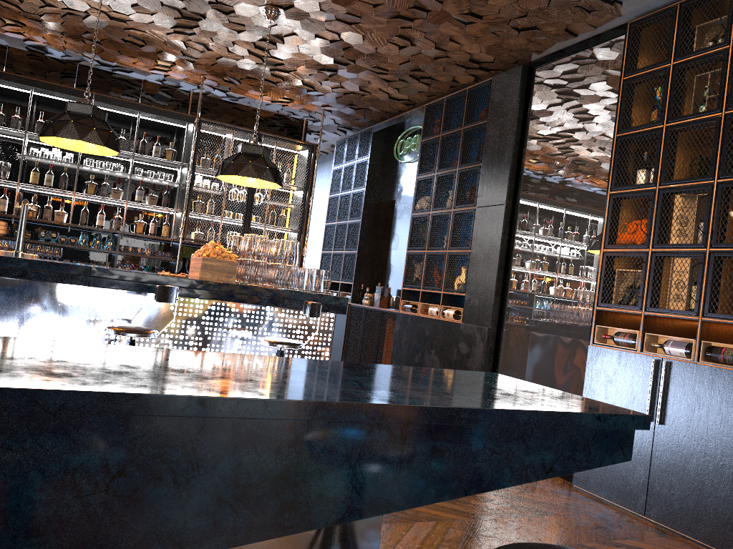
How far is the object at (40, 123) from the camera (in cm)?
717.7
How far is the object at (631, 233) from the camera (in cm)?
459.8
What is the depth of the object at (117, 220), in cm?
756.3
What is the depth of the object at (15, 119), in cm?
707.3
